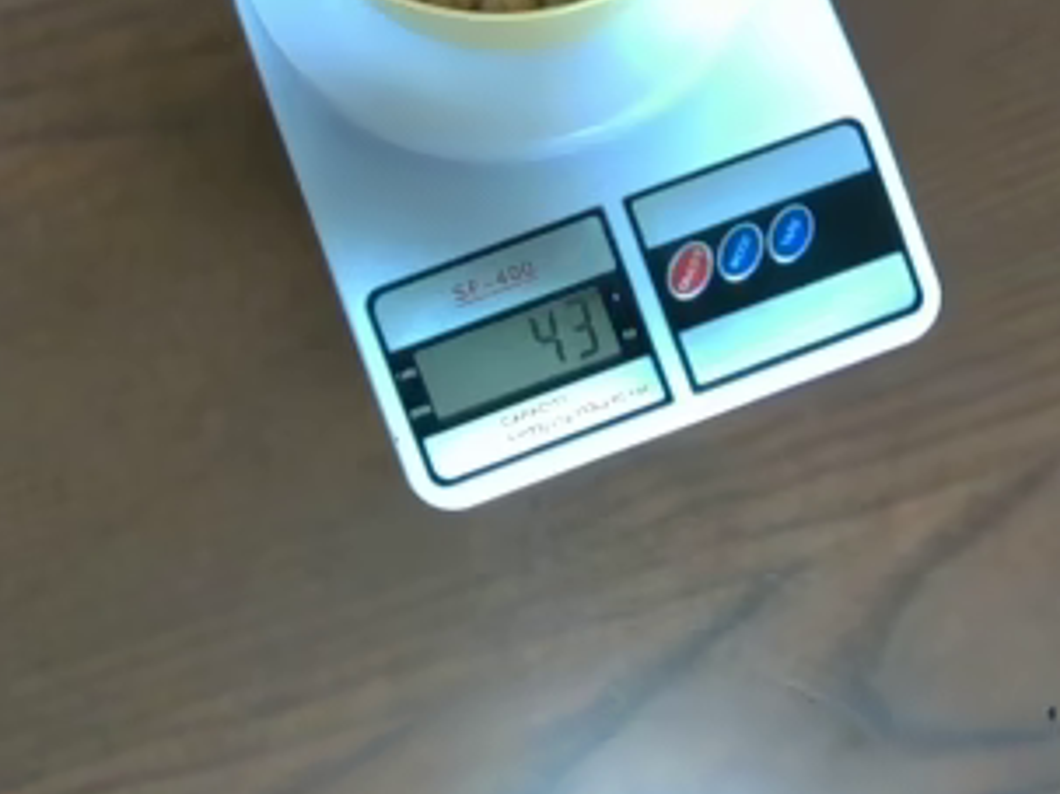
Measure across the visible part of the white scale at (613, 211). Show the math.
True size ≈ 15.0 cm
Edge pixels: (306, 194), (830, 6)
Size in pixels = √((830 − 306)² + (194 − 6)²) = 557 px
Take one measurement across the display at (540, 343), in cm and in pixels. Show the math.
True size ≈ 5.2 cm
Edge pixels: (427, 385), (611, 318)
Size in pixels = √((611 − 427)² + (385 − 318)²) = 196 px
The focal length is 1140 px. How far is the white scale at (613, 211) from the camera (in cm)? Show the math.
Distance from the camera = focal length × true size / size in pixels = 1140 × 15.0 / 557 = 30.7 cm
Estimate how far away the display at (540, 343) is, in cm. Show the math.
Distance from the camera = focal length × true size / size in pixels = 1140 × 5.2 / 196 = 30.2 cm
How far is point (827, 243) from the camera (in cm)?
30.4
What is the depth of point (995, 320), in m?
0.32
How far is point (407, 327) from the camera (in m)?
0.30
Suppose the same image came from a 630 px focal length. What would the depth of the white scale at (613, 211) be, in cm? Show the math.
Distance from the camera = focal length × true size / size in pixels = 630 × 15.0 / 557 = 17.0 cm
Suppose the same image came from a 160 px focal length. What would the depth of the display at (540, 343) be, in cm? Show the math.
Distance from the camera = focal length × true size / size in pixels = 160 × 5.2 / 196 = 4.2 cm
